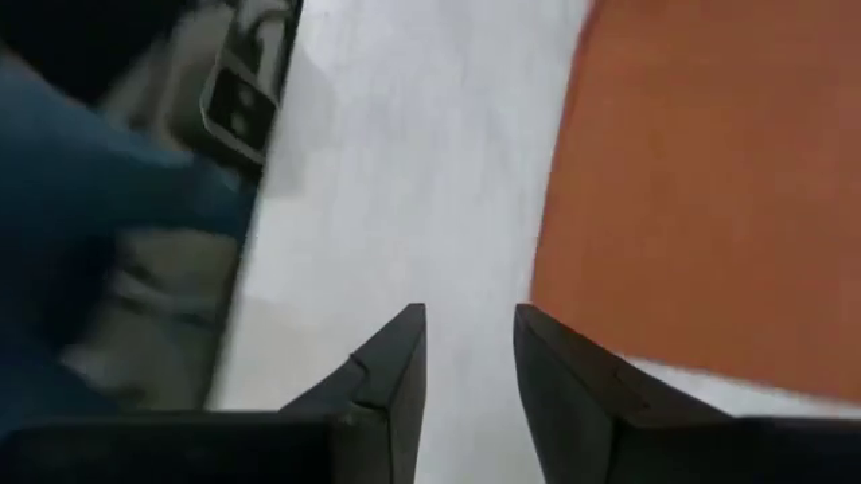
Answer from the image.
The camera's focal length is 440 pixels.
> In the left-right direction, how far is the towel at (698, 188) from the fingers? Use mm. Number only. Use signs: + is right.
87
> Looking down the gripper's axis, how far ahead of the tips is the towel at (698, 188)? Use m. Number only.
0.06
